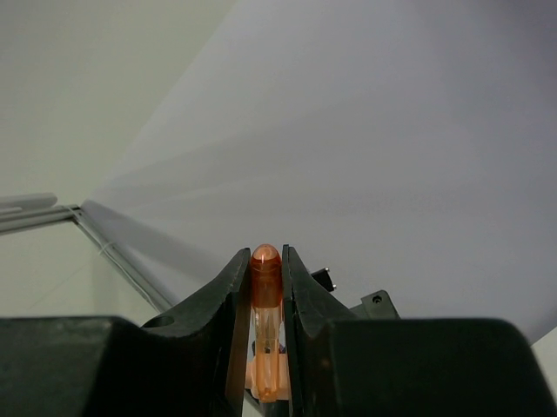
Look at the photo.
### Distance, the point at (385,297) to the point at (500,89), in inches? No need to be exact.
22 inches.

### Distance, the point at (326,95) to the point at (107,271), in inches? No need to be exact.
25 inches.

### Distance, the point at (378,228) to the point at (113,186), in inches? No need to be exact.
24 inches.

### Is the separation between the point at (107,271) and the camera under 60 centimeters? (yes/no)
No.

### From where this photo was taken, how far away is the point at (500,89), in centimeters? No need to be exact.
62 centimeters.

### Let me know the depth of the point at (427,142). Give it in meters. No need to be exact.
0.66 meters.

